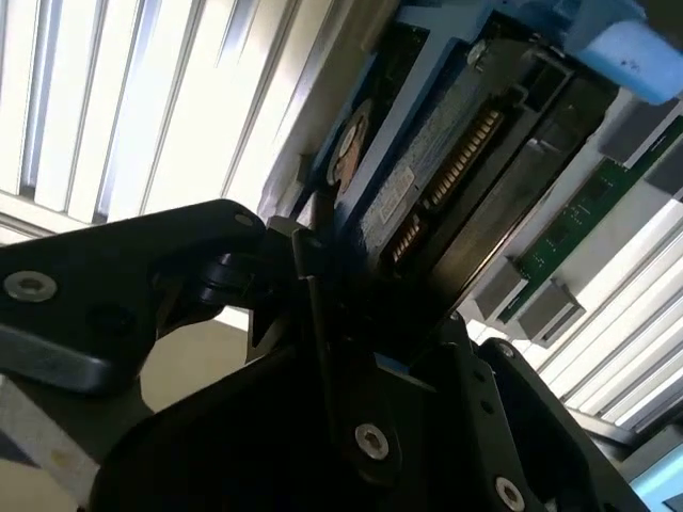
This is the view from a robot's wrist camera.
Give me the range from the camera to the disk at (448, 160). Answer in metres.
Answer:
Roughly 0.099 m
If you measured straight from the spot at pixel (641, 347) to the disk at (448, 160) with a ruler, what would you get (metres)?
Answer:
Roughly 0.293 m
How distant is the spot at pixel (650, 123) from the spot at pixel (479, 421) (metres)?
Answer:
Roughly 0.190 m
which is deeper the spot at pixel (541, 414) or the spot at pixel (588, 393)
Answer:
The spot at pixel (588, 393)
